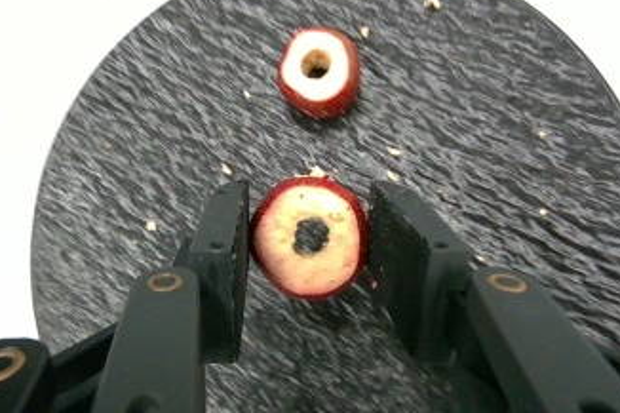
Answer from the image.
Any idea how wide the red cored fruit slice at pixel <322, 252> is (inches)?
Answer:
Around 0.9 inches, I'd say.
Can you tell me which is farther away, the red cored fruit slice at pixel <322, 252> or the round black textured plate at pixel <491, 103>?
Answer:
The round black textured plate is more distant.
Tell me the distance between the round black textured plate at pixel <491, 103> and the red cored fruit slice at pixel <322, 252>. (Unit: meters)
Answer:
~0.093 meters
